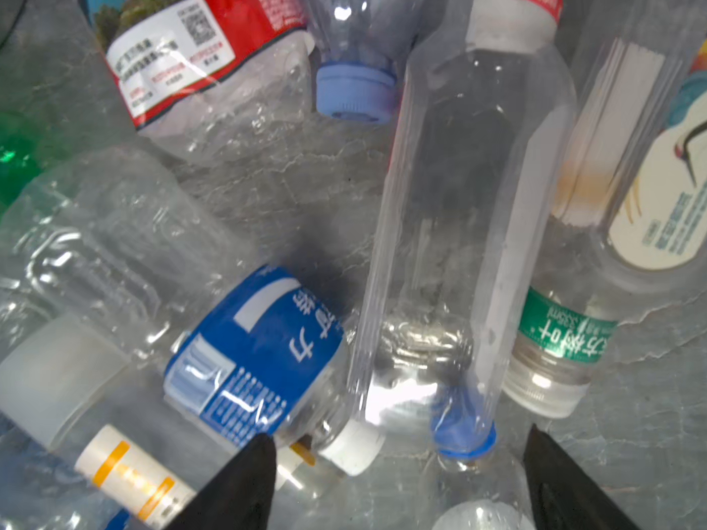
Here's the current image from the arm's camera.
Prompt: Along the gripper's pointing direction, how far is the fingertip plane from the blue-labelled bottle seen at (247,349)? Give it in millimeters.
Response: Roughly 36 millimeters ahead of the tips.

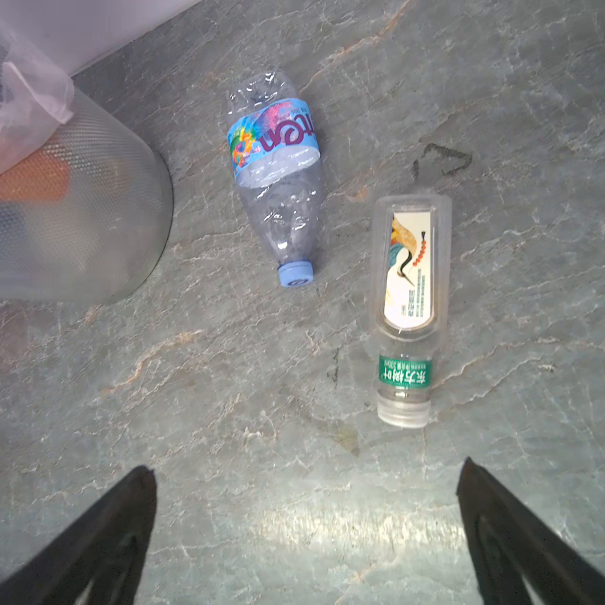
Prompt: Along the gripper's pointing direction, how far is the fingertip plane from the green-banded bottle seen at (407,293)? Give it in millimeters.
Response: Roughly 157 millimeters ahead of the tips.

